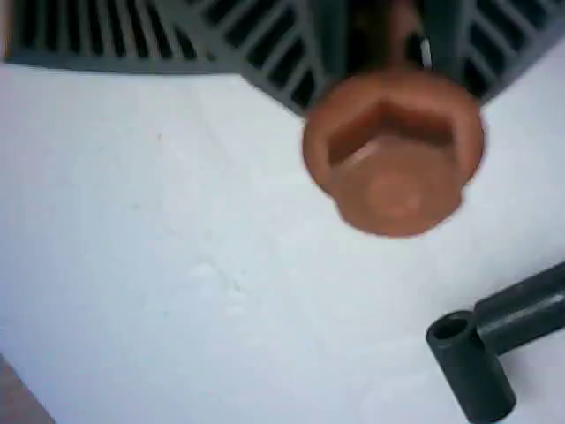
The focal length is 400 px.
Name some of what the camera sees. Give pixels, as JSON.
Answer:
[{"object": "bolt", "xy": [392, 154]}]

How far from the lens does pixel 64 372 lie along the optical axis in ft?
0.657
